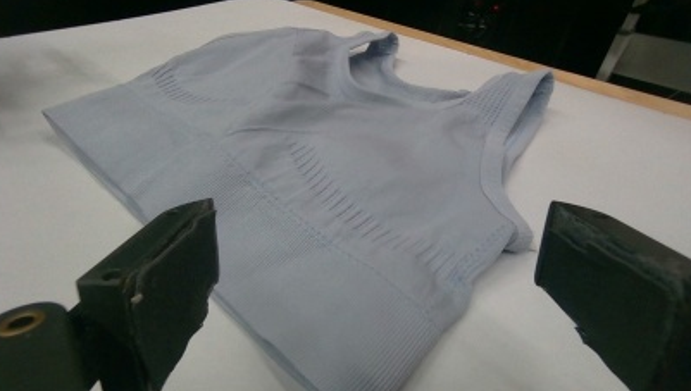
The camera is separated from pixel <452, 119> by 29.5 cm.
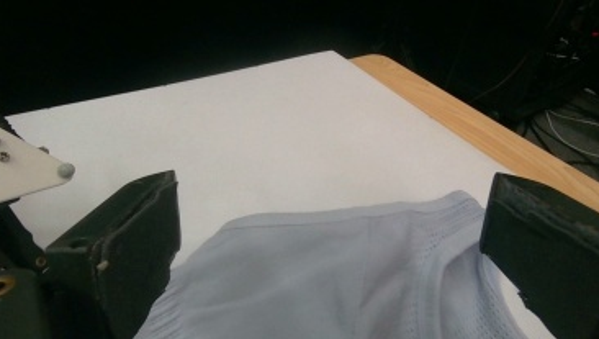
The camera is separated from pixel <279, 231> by 22.0 cm.
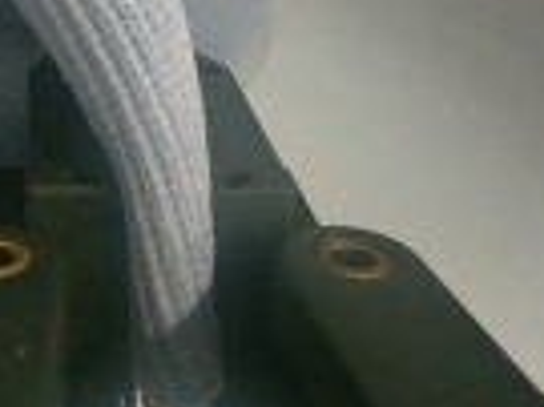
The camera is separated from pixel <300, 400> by 7.9 cm.
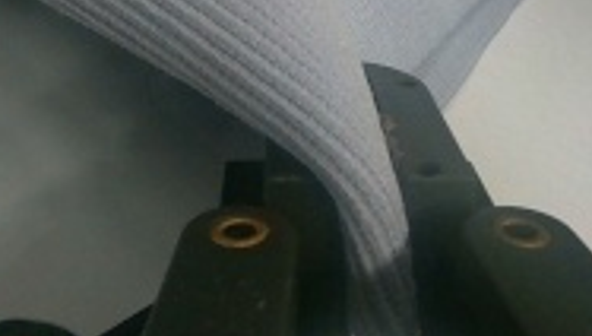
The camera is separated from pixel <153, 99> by 11.1 cm.
